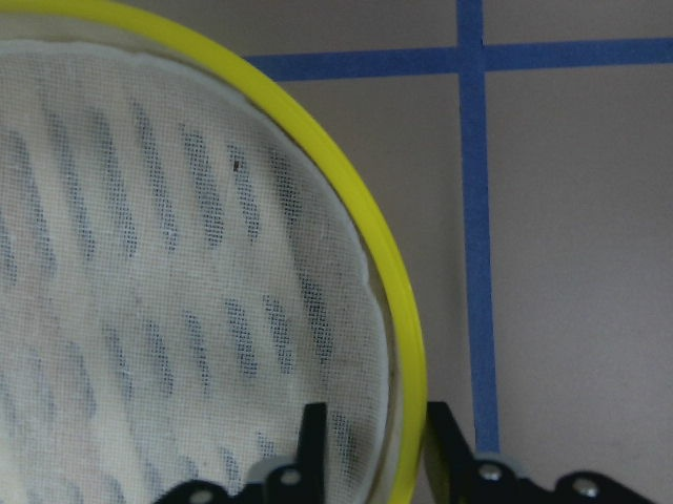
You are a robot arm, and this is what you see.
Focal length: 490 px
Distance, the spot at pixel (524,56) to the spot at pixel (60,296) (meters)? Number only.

0.190

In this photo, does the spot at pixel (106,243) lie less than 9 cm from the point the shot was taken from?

No.

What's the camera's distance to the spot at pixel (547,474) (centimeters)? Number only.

19.8

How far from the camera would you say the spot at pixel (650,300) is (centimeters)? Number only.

19.3

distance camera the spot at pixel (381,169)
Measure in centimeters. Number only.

18.6

